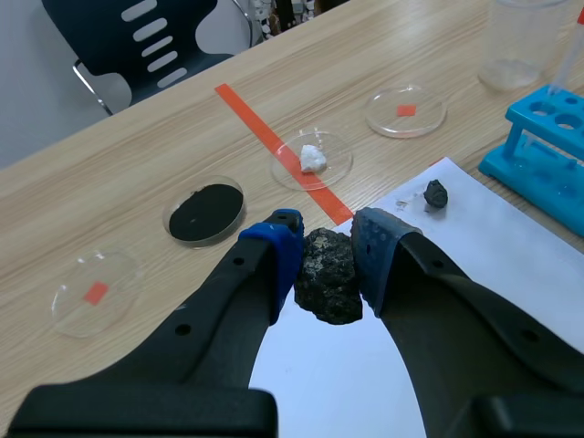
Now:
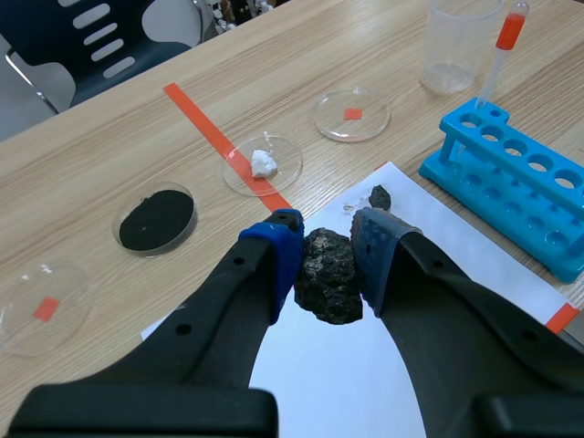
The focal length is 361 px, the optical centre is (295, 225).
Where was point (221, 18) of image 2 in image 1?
[269, 33]
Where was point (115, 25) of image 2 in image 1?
[171, 38]
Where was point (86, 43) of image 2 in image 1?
[143, 55]
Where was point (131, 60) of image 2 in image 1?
[184, 71]
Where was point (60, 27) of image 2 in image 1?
[122, 40]
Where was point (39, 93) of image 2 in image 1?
[100, 100]
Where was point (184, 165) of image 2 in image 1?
[233, 160]
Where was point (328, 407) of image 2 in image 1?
[379, 410]
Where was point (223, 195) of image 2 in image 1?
[271, 189]
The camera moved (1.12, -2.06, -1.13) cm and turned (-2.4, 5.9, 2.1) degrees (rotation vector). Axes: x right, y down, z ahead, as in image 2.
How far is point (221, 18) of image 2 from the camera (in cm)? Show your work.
In image 1: (269, 33)
Lens distortion: small
Corrected for the turn = (269, 33) rotated by (2.4, -5.9, -2.1) degrees = (223, 12)
Parallax in y = 12 − 18 = -6 px, too small to triangulate
Depth ≈ 180.4 cm
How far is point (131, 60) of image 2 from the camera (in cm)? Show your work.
In image 1: (184, 71)
Lens distortion: small
Corrected for the turn = (184, 71) rotated by (2.4, -5.9, -2.1) degrees = (133, 51)
Parallax in y = 51 − 60 = -9 px, too small to triangulate
Depth ≈ 114.7 cm
